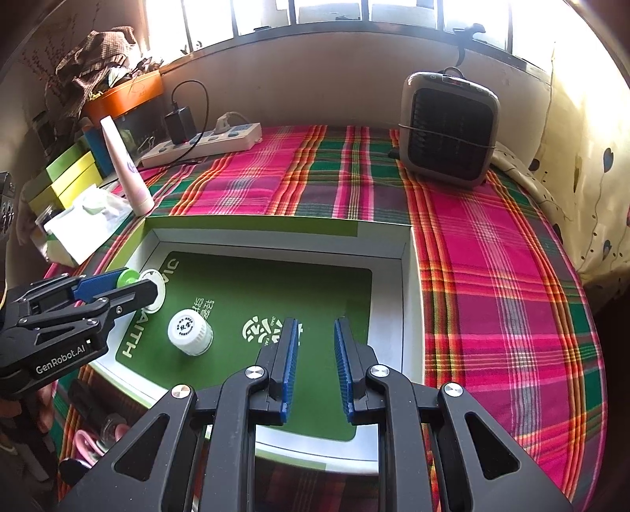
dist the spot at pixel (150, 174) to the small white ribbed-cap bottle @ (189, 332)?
38.3 cm or so.
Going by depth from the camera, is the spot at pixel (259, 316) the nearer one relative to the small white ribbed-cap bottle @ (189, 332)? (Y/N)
N.
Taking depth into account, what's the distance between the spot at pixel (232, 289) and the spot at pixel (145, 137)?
Close to 60.0 cm.
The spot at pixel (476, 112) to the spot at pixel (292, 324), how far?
About 27.1 cm apart.
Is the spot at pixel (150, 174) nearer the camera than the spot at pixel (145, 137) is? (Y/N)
Y.
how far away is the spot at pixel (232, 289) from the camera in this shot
17.6 cm or so.
